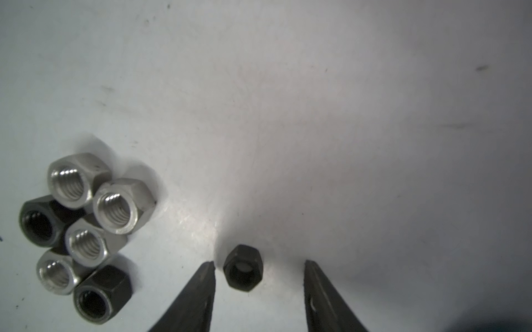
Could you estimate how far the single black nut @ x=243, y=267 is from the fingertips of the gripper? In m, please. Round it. 0.01 metres
